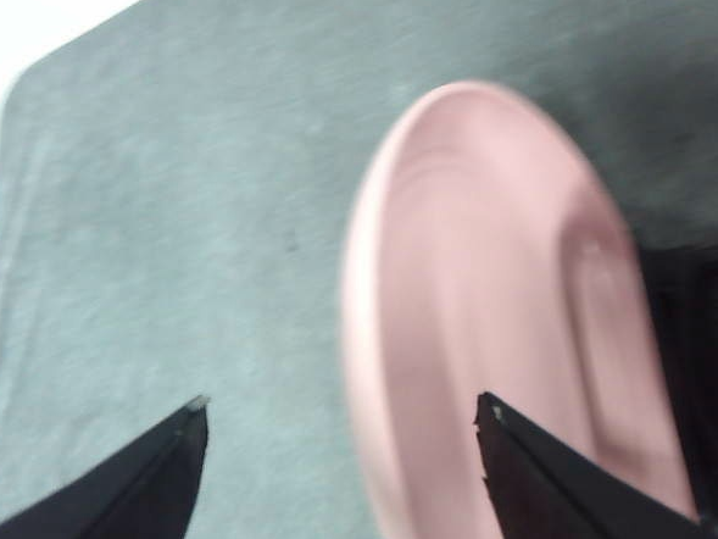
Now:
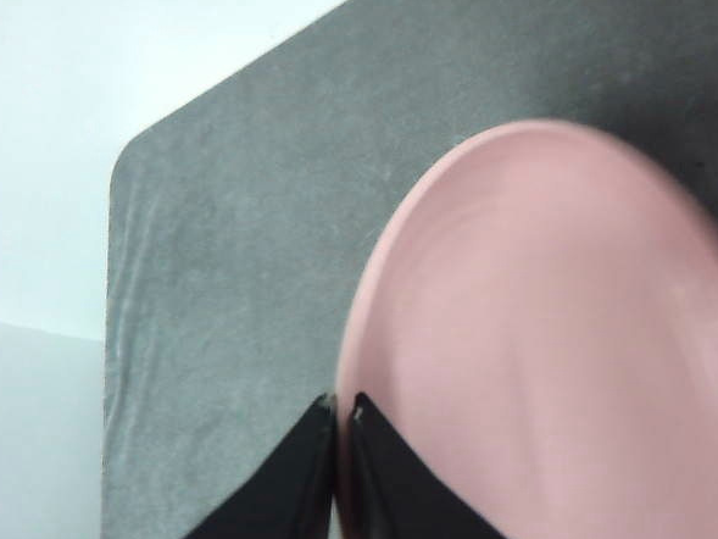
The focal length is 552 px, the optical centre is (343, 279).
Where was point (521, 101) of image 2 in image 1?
[474, 50]
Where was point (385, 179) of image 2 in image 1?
[312, 134]
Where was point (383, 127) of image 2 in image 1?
[313, 71]
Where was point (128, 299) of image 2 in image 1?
[7, 258]
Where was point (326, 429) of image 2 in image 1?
on the gripper
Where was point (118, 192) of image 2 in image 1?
[5, 129]
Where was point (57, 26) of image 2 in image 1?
out of view
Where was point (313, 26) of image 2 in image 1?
out of view
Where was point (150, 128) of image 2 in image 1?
[45, 56]
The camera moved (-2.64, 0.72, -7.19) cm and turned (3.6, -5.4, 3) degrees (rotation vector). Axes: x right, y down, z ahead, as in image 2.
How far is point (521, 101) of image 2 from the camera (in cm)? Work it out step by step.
Match in image 1: (474, 50)
Lens distortion: small
Corrected for the turn = (474, 50) rotated by (-3.6, 5.4, -3) degrees = (515, 77)
Parallax in y = 77 - 101 = -24 px
Pixels from centre = 77 - 279 = -202 px
Depth = (focal length * move down - pixels from centre * move ahead) / parallax = (552 * 0.72 - (-202) * (-7.19)) / (-24) = (397.44 - 1452.38) / (-24) = -1054.94 / (-24) = 44.0 cm
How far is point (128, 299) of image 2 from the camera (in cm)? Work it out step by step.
Match in image 1: (7, 258)
Lens distortion: small
Corrected for the turn = (7, 258) rotated by (-3.6, 5.4, -3) degrees = (75, 308)
Parallax in x = 75 - 128 = -53 px
Pixels from centre = 75 - 343 = -268 px
Depth = (focal length * move right - pixels from centre * move ahead) / parallax = (552 * (-2.64) - (-268) * (-7.19)) / (-53) = (-1457.28 - 1926.92) / (-53) = -3384.2 / (-53) = 63.9 cm
